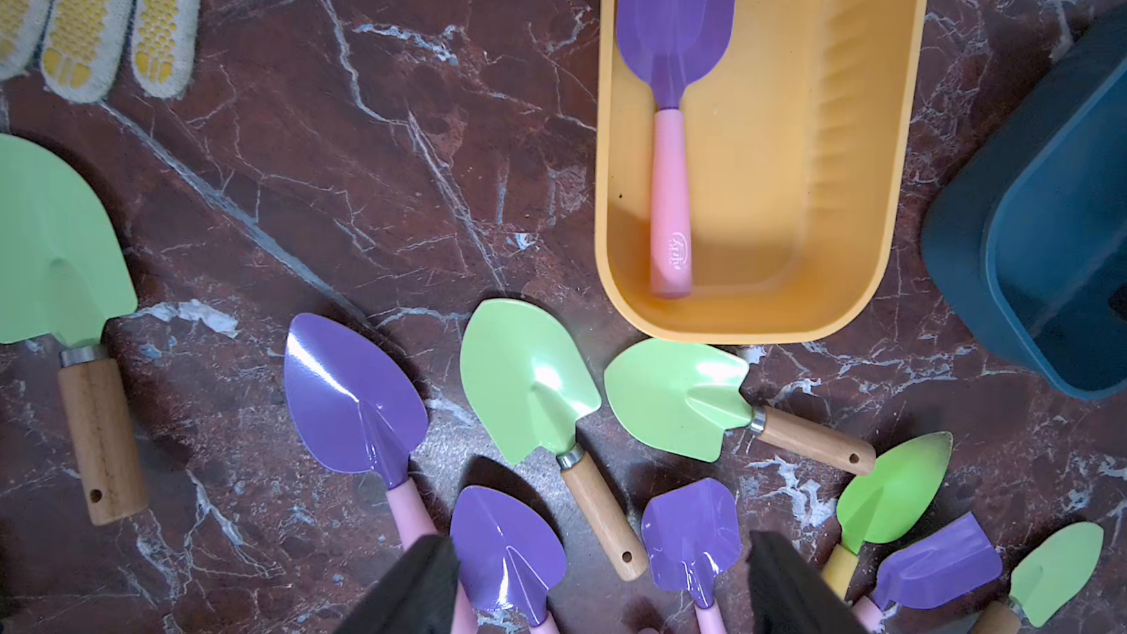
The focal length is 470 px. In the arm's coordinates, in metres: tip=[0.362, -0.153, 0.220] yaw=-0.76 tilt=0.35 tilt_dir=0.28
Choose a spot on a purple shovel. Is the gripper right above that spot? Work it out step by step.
Purple shovel: pixel (676, 25)
Where the gripper would land: (539, 322)
Offset right in the picture ≈ 0.079 m
Offset up in the picture ≈ 0.162 m
Picture right, in the arm's axes = (cos(yaw), sin(yaw)) = (cos(-0.76), sin(-0.76)) = (0.725, -0.689)
Picture up, in the arm's axes = (-sin(yaw), cos(yaw)) = (0.689, 0.725)
Move = offset right × picture right + offset up × picture up = 0.079 × (0.725, -0.689) + 0.162 × (0.689, 0.725) = (0.169, 0.063) m
Goal = tip + move = (0.362, -0.153) + (0.169, 0.063) = (0.531, -0.090) m
Distance to move = √(0.169² + 0.063²) = 0.180 m
Lined up (within 0.02 m)? 0.180 ≥ 0.02, so no
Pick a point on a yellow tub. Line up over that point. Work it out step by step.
Yellow tub: pixel (866, 170)
Where the gripper would land: (539, 322)
Offset right in the picture ≈ 0.185 m
Offset up in the picture ≈ 0.087 m
Picture right, in the arm's axes = (cos(yaw), sin(yaw)) = (cos(-0.76), sin(-0.76)) = (0.725, -0.689)
Picture up, in the arm's axes = (-sin(yaw), cos(yaw)) = (0.689, 0.725)
Move = offset right × picture right + offset up × picture up = 0.185 × (0.725, -0.689) + 0.087 × (0.689, 0.725) = (0.194, -0.064) m
Goal = tip + move = (0.362, -0.153) + (0.194, -0.064) = (0.556, -0.217) m
Distance to move = √(0.194² + (-0.064)²) = 0.204 m
Lined up already (within 0.02 m)? 0.204 ≥ 0.02, so no
